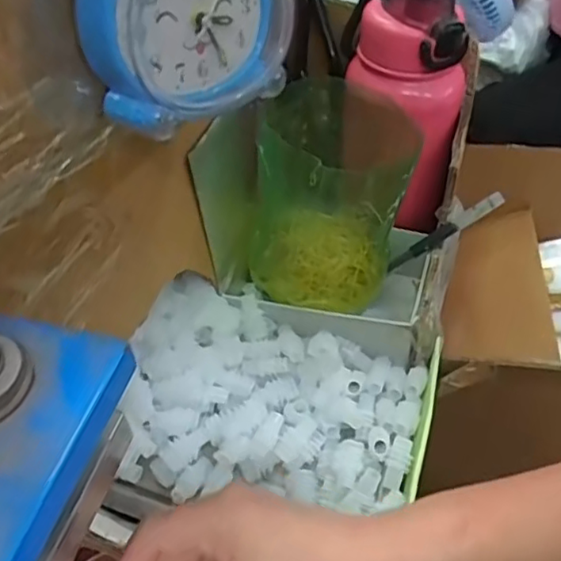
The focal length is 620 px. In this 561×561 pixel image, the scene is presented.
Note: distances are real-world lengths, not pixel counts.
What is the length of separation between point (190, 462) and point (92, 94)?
24.3 cm

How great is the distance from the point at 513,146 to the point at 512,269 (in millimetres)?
205

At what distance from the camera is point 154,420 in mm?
415

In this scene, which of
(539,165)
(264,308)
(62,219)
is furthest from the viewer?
(539,165)

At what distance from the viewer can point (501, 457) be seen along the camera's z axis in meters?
0.81

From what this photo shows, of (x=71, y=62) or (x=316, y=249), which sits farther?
(x=316, y=249)

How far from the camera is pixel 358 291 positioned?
1.535 ft

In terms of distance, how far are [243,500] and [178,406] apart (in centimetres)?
14.2

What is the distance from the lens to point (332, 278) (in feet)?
1.55

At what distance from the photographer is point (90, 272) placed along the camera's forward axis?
0.33 metres

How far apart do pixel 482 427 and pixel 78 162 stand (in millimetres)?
658

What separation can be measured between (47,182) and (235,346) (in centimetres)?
19.7

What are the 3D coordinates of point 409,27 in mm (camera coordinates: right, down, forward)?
(87, -171, 411)

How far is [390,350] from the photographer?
17.60 inches

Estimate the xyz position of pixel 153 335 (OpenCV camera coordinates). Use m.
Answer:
(-0.086, 0.037, 0.427)

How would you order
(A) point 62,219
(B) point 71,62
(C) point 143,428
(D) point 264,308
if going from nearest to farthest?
(B) point 71,62
(A) point 62,219
(C) point 143,428
(D) point 264,308

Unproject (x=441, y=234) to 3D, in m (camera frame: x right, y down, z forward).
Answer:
(0.123, -0.035, 0.474)

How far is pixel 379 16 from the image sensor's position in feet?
1.41

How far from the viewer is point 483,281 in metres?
1.01

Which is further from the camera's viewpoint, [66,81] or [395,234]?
[395,234]

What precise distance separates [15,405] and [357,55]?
34.2 centimetres

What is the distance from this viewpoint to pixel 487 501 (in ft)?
1.03
